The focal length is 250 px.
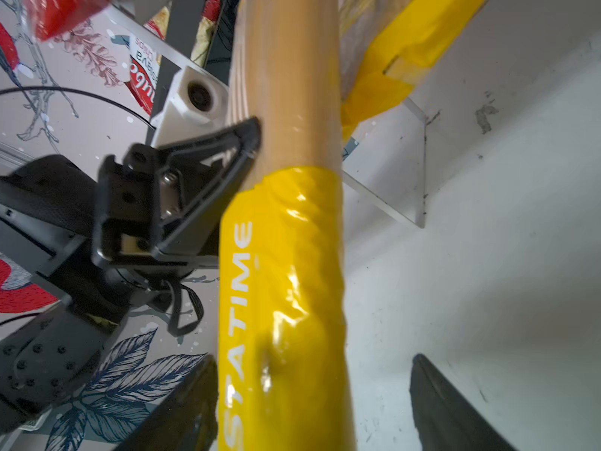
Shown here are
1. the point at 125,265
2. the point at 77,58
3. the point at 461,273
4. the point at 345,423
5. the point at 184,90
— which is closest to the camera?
the point at 345,423

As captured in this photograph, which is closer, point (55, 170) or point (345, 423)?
point (345, 423)

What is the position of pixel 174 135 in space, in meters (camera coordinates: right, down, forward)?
(-0.096, -0.065, 0.200)

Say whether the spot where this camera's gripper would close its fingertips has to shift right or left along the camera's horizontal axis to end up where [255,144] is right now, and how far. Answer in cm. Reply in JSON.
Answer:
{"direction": "left", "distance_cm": 2.7}

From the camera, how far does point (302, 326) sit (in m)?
0.09

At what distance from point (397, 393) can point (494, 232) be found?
16.9cm

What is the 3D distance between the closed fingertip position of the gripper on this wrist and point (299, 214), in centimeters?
5.3

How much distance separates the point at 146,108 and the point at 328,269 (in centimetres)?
57.3

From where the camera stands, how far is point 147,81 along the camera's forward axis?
470 millimetres

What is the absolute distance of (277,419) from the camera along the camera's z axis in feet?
0.31

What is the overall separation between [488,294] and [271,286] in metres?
0.20

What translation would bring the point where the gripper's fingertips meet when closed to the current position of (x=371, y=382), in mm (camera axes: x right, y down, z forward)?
(73, 109, 177)

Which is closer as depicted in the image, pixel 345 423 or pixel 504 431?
pixel 345 423

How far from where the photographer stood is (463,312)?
216 mm

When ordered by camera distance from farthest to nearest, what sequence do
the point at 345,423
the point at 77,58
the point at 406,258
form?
1. the point at 77,58
2. the point at 406,258
3. the point at 345,423

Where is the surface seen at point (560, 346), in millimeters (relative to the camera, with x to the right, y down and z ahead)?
(169, 73, 155)

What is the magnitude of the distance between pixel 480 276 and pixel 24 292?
97.4 centimetres

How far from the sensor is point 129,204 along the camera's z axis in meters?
0.15

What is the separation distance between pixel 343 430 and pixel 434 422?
1.35 inches

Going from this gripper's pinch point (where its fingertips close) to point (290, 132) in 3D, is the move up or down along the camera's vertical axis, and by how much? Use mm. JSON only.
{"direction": "up", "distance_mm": 85}

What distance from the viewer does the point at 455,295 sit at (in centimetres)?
23.0

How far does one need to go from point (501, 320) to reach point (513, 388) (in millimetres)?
44

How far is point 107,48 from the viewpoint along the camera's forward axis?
1.852 ft

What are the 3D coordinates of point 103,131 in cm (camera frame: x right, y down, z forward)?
(-52.7, -23.8, 70.8)

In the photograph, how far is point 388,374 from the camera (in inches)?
10.12

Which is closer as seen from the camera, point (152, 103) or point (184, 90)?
point (184, 90)

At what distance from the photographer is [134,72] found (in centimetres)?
48.2
